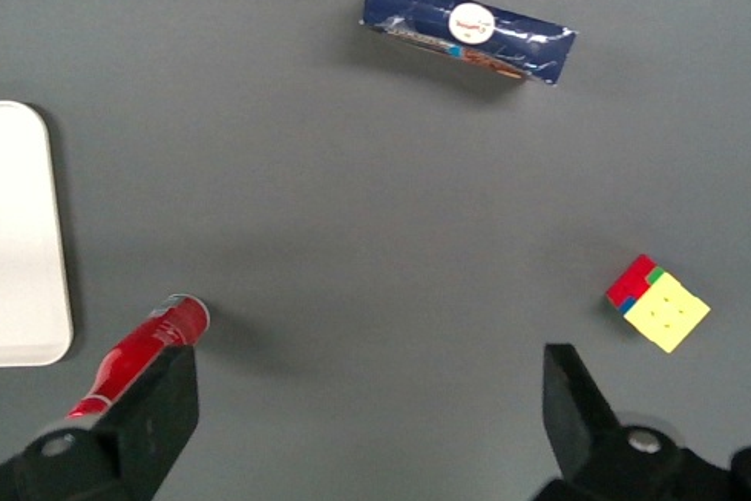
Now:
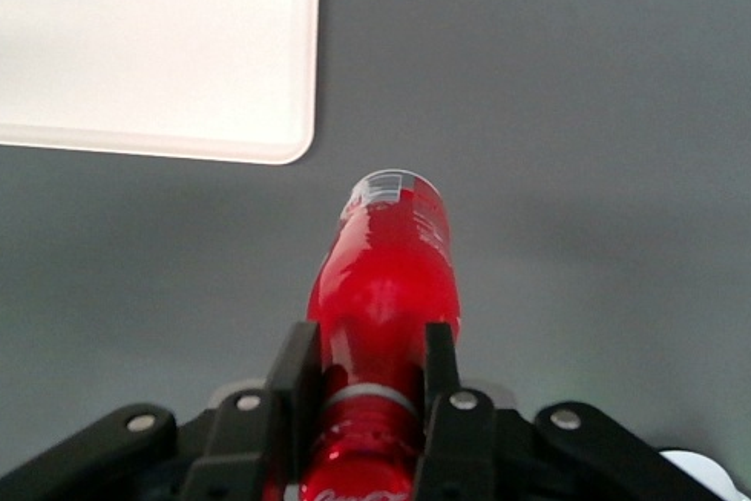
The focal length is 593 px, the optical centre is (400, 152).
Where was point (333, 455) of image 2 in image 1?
moved
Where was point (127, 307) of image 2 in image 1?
out of view
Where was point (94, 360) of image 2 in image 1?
out of view
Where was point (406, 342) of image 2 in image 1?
moved
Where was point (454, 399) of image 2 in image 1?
on the gripper
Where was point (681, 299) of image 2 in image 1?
[418, 437]
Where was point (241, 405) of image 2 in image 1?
on the gripper
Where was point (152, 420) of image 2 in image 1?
on the gripper
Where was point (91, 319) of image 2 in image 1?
out of view
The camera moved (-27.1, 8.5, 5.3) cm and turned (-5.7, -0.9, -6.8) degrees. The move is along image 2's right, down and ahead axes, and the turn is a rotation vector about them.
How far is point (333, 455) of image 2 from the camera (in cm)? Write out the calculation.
In image 1: it moved, so can't triangulate
Estimated depth ≈ 11.8 cm
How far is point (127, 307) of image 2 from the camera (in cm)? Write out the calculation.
In image 1: out of view, so can't triangulate
Estimated depth ≈ 58.8 cm
